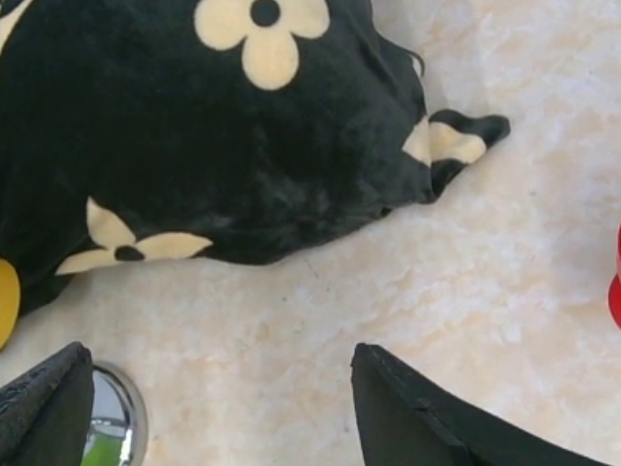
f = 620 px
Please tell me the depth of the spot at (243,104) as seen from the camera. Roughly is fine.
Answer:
0.47 meters
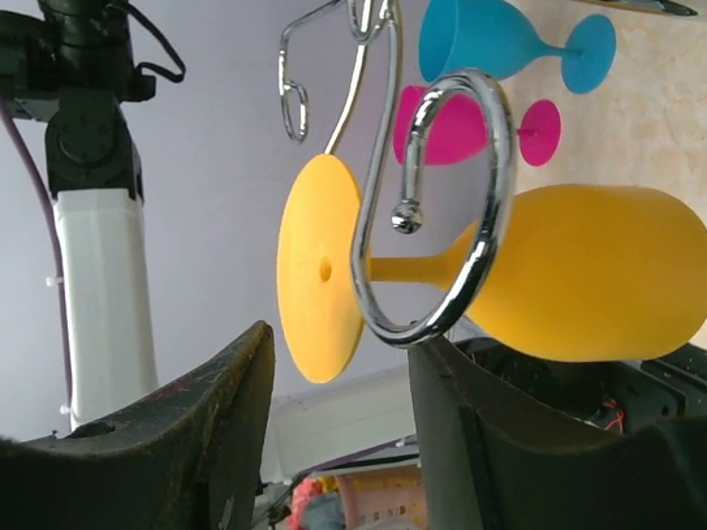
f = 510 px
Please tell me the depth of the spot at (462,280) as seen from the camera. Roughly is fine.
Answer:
0.08 meters
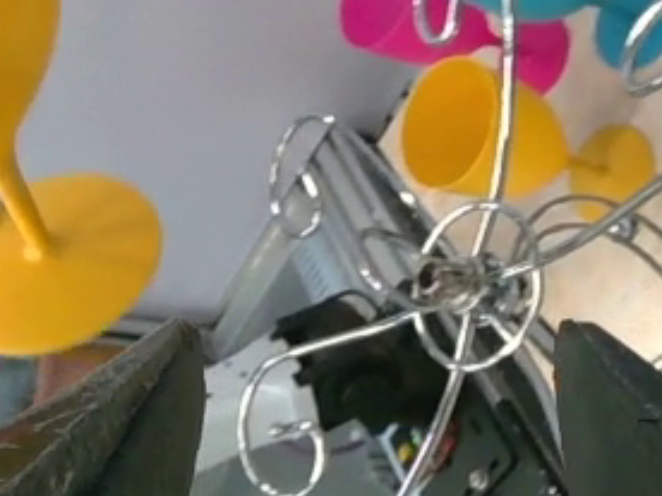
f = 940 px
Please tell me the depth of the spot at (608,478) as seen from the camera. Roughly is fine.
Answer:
0.11 meters
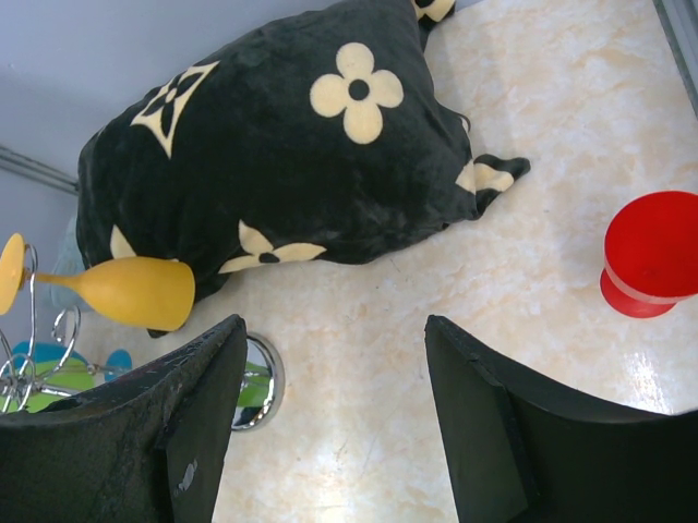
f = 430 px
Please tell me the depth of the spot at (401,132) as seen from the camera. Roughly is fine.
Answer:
0.47 meters
